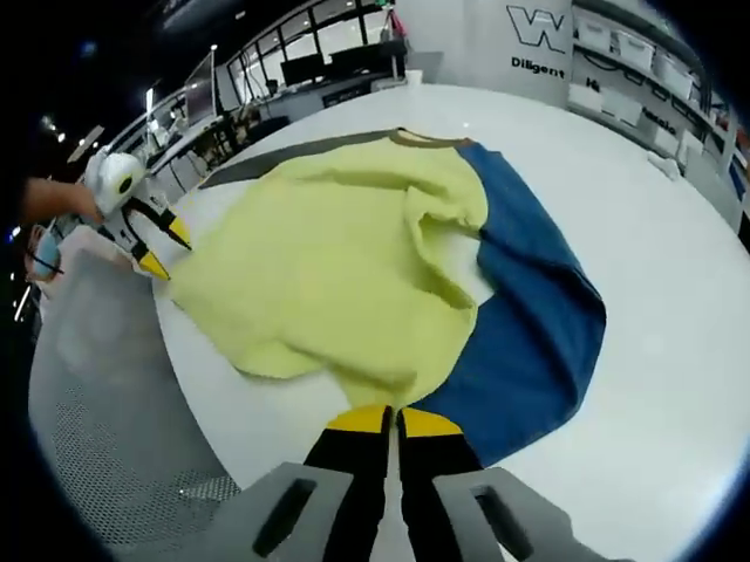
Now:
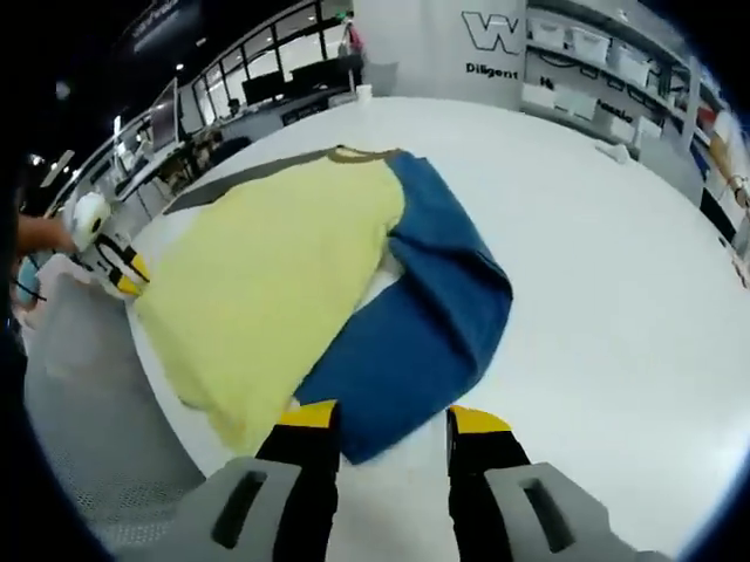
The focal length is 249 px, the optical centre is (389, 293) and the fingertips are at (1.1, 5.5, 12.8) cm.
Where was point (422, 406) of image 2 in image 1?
[521, 433]
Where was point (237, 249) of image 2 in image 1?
[289, 233]
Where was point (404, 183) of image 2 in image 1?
[482, 176]
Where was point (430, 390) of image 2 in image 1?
[529, 418]
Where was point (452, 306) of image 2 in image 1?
[553, 328]
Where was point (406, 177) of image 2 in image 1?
[482, 170]
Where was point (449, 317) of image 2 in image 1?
[551, 341]
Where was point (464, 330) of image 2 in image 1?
[567, 357]
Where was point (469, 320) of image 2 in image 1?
[570, 346]
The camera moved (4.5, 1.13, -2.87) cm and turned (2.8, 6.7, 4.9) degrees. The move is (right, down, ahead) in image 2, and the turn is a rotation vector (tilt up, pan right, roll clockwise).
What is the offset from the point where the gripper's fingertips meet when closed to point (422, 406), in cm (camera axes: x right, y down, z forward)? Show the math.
In image 1: (521, 433)
Lens distortion: too large to triangulate
Depth by eye ≈ 13.6 cm
Right of the camera ≈ 2.0 cm
Down from the camera ≈ 6.8 cm
From the fingertips = (right, down, depth) − fingertips = (2.0, 6.8, 13.6) − (1.1, 5.5, 12.8) = (0.9, 1.3, 0.8) cm
Is that point where the fingertips would close? maybe
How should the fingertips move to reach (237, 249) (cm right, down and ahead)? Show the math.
In image 1: (289, 233)
Lens distortion: too large to triangulate
Depth by eye ≈ 24.8 cm
Right of the camera ≈ -17.8 cm
Down from the camera ≈ -5.1 cm
From the fingertips = (right, down, depth) − fingertips = (-17.8, -5.1, 24.8) − (1.1, 5.5, 12.8) = (-18.9, -10.6, 12.0) cm
Is that point where the fingertips would close? no
